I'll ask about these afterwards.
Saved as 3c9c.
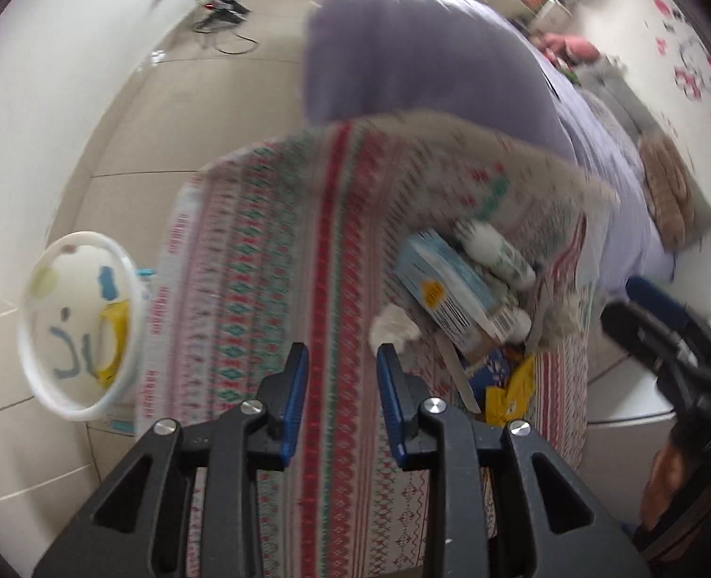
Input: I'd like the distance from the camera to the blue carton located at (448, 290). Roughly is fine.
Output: The blue carton located at (448, 290) is at a depth of 26 cm.
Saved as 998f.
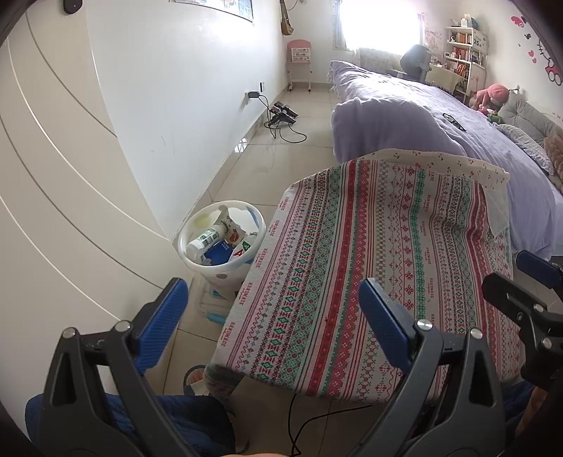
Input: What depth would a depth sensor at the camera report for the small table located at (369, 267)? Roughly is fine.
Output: From the look of it, the small table located at (369, 267) is 32 cm from the camera.
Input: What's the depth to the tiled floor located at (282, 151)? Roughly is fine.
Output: From the lens, the tiled floor located at (282, 151) is about 139 cm away.
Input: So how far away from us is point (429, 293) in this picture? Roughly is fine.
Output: Point (429, 293) lies at roughly 27 cm from the camera.
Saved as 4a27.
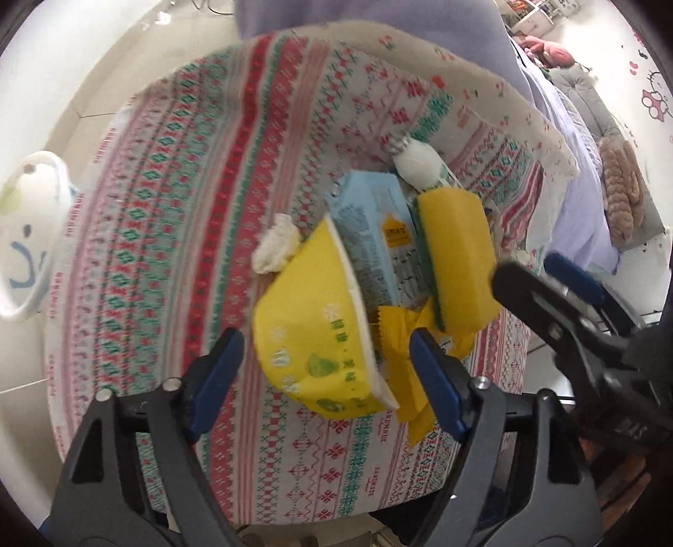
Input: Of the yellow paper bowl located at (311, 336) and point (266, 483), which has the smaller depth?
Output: Of point (266, 483) and the yellow paper bowl located at (311, 336), the one nearer the lens is the yellow paper bowl located at (311, 336).
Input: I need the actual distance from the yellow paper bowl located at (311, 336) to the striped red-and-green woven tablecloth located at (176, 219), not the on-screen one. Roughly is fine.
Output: The estimated distance from the striped red-and-green woven tablecloth located at (176, 219) to the yellow paper bowl located at (311, 336) is 12 cm.
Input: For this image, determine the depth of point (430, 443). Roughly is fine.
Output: From the lens, point (430, 443) is about 20 cm away.
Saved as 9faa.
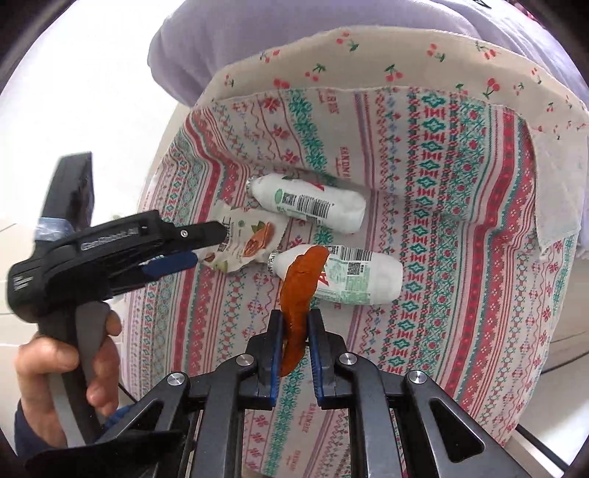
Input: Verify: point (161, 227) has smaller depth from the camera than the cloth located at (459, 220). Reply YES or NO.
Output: YES
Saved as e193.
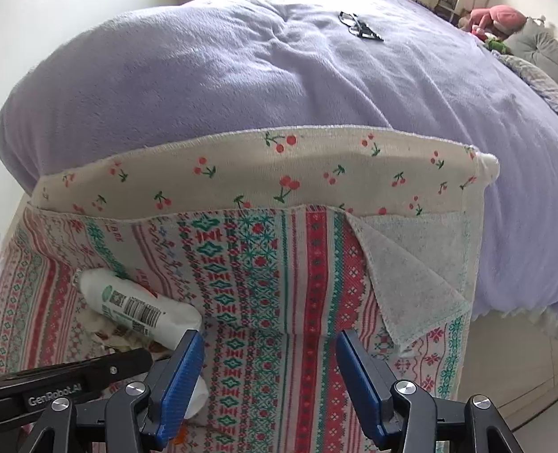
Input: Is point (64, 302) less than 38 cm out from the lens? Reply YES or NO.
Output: YES
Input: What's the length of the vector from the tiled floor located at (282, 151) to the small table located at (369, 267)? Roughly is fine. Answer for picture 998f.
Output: In the real scene, the tiled floor located at (282, 151) and the small table located at (369, 267) are separated by 121 cm, point to point.
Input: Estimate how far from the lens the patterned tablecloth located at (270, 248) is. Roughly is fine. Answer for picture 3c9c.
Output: The camera sees the patterned tablecloth located at (270, 248) at a depth of 25 cm.
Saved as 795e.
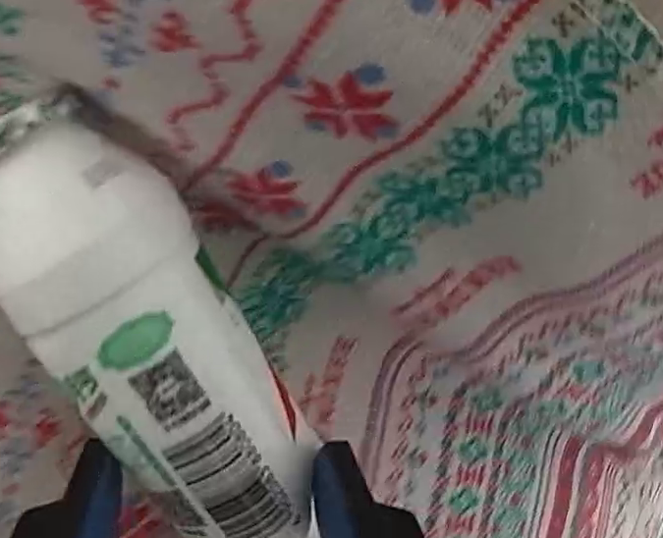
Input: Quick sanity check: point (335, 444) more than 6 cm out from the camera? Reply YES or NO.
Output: YES
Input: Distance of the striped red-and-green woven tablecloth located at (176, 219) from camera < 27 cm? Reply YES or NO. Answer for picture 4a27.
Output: YES
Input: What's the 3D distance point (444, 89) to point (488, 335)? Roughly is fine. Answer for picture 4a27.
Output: The estimated distance from point (488, 335) to point (444, 89) is 24 cm.
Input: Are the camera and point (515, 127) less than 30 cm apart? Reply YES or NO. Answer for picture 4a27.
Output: YES
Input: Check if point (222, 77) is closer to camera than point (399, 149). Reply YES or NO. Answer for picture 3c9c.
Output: NO
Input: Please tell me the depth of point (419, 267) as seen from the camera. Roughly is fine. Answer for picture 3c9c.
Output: From the lens, point (419, 267) is about 28 cm away.
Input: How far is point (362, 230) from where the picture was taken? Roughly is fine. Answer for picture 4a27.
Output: The camera is separated from point (362, 230) by 13 cm.
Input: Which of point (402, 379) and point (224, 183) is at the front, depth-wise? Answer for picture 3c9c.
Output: Looking at point (402, 379) and point (224, 183), the camera sits closer to point (402, 379).
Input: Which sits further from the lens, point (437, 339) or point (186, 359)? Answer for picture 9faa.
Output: Of point (186, 359) and point (437, 339), the one with the larger depth is point (186, 359).
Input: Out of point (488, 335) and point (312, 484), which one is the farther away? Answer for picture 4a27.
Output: Of the pair point (488, 335) and point (312, 484), the one farther out is point (488, 335).
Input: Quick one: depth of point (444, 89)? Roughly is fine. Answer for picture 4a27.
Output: Point (444, 89) lies at roughly 13 cm from the camera.
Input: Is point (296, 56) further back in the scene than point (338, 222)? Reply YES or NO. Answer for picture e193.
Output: YES
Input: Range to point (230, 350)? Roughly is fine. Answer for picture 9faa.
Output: The camera sees point (230, 350) at a depth of 19 cm.
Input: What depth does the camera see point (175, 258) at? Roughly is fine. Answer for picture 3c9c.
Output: Point (175, 258) lies at roughly 21 cm from the camera.
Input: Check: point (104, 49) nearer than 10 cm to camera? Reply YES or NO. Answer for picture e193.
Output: NO
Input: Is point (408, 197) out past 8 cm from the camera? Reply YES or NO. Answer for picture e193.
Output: YES
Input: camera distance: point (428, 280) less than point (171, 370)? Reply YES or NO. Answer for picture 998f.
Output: YES
